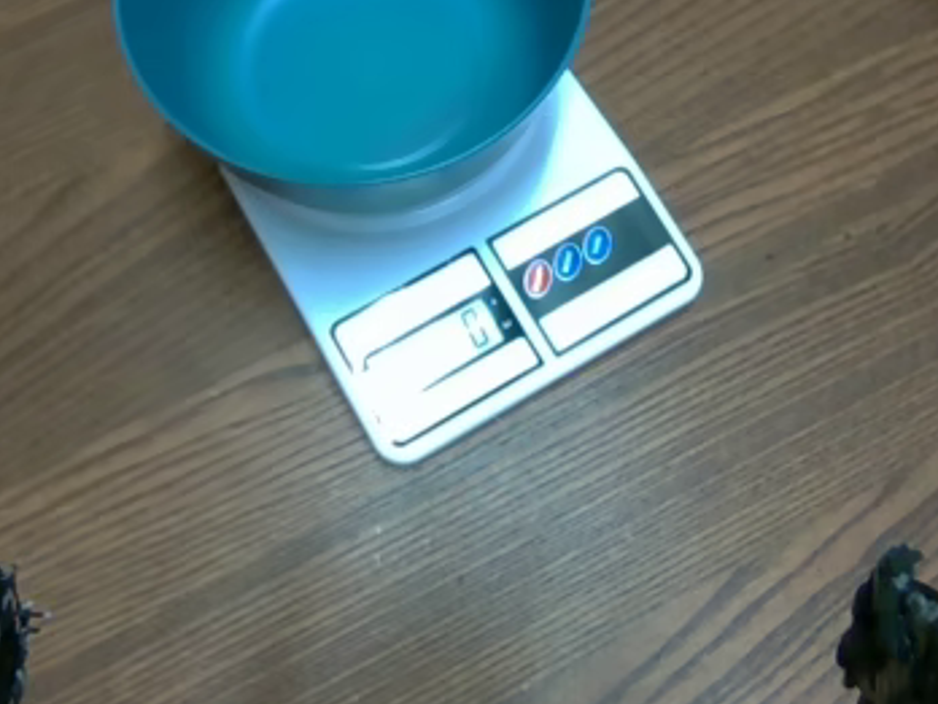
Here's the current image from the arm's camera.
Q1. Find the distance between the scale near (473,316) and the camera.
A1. 13.8 inches

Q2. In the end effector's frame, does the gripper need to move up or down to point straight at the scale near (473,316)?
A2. Down

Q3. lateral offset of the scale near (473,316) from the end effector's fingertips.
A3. Right by 0.4 inches

